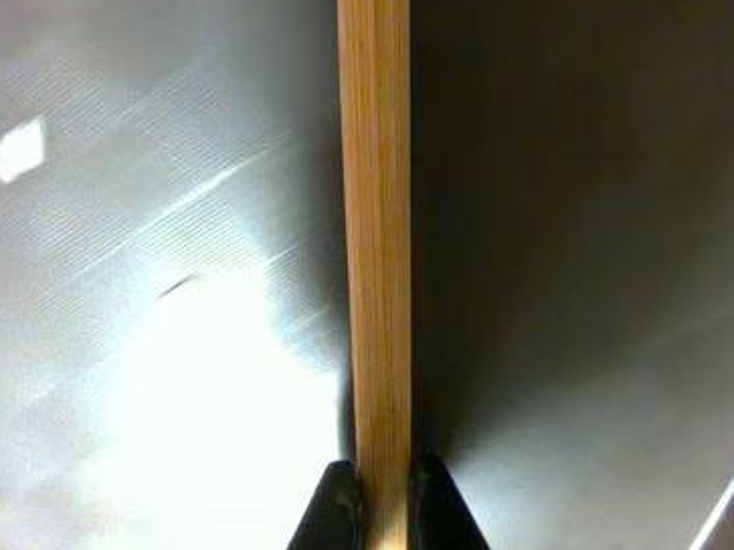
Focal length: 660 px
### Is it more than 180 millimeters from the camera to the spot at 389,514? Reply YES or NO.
NO

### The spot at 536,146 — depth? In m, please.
0.081 meters

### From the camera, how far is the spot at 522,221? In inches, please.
3.3 inches

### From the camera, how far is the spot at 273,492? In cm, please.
11.1 centimeters

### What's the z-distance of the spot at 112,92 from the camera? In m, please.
0.085 meters

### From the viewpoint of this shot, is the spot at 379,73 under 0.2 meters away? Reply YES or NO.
YES

